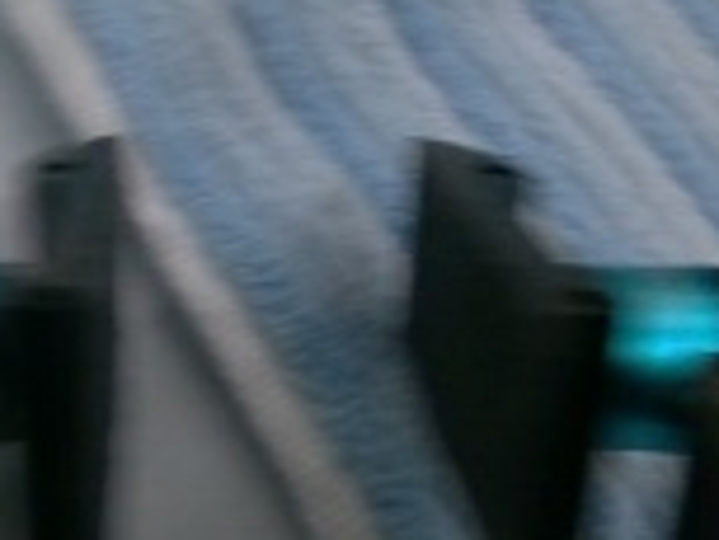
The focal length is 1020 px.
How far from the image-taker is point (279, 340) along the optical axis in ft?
0.307

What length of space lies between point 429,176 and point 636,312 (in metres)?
0.023

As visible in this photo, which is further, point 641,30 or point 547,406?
point 641,30

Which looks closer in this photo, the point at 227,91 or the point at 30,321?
the point at 30,321

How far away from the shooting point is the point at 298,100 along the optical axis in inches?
4.13

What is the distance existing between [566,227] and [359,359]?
0.088ft

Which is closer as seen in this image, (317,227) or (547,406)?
(547,406)

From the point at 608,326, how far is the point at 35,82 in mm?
59

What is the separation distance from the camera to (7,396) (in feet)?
0.230

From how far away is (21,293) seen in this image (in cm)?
6.9

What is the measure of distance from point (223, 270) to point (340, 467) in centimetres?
2.0

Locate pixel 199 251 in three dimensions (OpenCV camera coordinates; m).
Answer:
(-0.015, -0.002, 0.094)

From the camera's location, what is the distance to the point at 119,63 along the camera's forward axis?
97 millimetres

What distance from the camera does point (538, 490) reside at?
0.081 metres

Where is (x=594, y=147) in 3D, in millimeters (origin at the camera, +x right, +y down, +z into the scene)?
(25, -13, 115)

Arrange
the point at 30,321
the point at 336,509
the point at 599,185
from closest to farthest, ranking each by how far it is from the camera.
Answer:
the point at 30,321 → the point at 336,509 → the point at 599,185

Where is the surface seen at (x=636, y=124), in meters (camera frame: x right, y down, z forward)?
(0.030, -0.016, 0.119)

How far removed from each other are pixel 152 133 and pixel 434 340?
0.033m

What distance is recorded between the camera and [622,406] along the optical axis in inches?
3.09

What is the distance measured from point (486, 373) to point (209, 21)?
0.152ft

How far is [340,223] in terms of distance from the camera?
100 millimetres

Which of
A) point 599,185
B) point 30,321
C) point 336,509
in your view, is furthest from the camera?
point 599,185

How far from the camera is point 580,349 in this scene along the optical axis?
0.253ft
